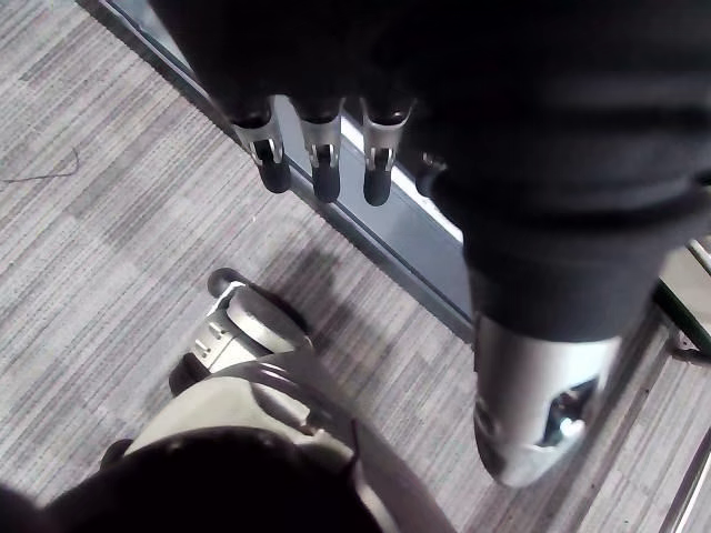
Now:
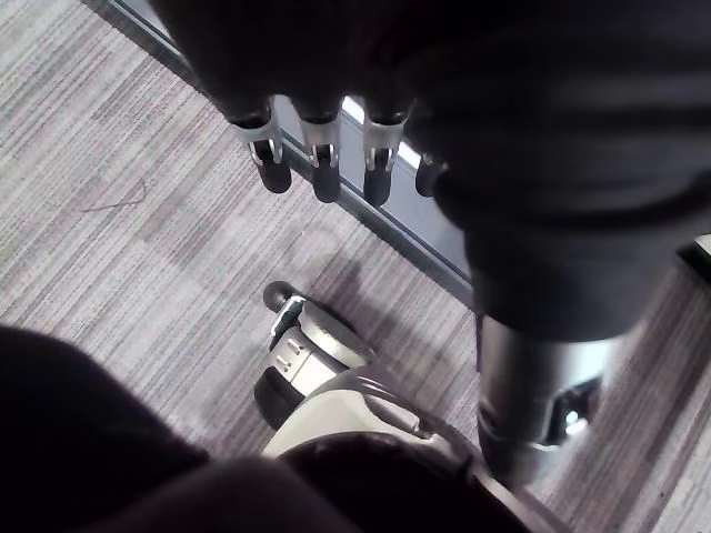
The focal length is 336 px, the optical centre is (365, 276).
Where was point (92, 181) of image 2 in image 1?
[18, 149]
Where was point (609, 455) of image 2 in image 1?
hidden
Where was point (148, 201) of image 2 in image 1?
[81, 174]
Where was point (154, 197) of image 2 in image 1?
[88, 170]
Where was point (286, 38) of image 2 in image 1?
on the gripper
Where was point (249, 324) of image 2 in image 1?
[190, 313]
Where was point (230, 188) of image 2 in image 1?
[175, 166]
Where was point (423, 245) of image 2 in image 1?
[375, 239]
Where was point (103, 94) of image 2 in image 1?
[36, 54]
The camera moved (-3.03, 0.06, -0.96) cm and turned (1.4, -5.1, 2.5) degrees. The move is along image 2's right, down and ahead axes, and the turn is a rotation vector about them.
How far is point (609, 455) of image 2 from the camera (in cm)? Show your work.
Same point in image 1: hidden, so can't triangulate
Depth by eye ≈ 65.3 cm
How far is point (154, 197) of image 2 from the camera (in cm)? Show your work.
Same point in image 1: (88, 170)
Lens distortion: small
With the camera's turn undone = (88, 170) rotated by (-1.4, 5.1, -2.5) degrees = (133, 196)
Parallax in x = 133 - 154 = -21 px
Pixels from centre = 133 - 365 = -232 px
Depth = (focal length · move right - pixels from centre · move ahead) / parallax = (336 · (-3.03) - (-232) · (-0.96)) / (-21) = (-1018.08 - 222.72) / (-21) = -1240.8 / (-21) = 59.1 cm
